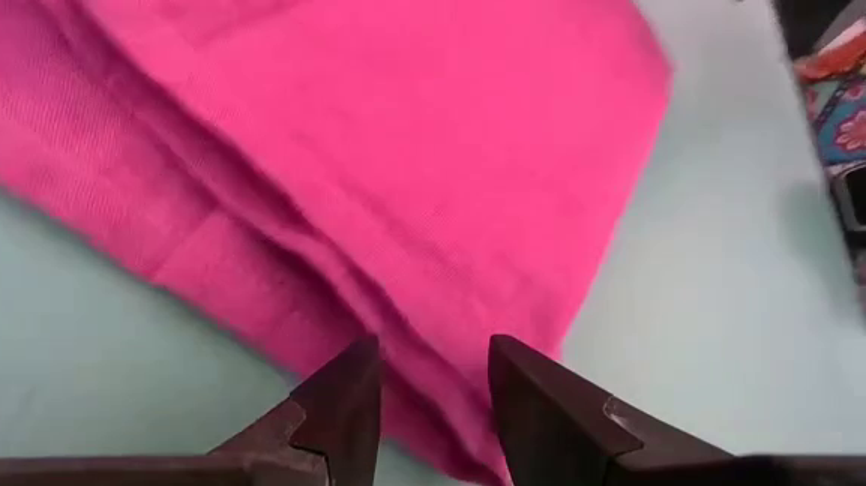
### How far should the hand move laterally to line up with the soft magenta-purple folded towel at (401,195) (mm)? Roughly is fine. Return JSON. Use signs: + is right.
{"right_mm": -7}

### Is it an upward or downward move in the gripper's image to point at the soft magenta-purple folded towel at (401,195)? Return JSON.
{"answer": "up"}

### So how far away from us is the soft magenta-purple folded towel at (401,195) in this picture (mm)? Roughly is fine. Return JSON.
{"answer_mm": 129}

